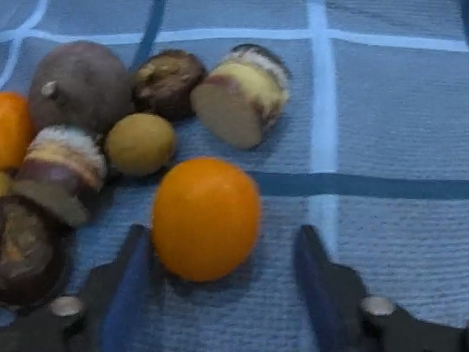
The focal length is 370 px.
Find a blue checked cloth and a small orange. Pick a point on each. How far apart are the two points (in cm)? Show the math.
Blue checked cloth: at (415, 144), depth ≈ 15.0 cm
Small orange: at (207, 207), depth ≈ 10.8 cm
Offset in the image plane ≈ 9.3 cm
Depth offset = 15.0 - 10.8 = 4.2 cm
Total distance = √(offset in the image plane² + depth offset²) = √(9.3² + 4.2²) = 10.2 cm
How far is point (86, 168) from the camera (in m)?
0.136
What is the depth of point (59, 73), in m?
0.146
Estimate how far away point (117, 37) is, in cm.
23.3
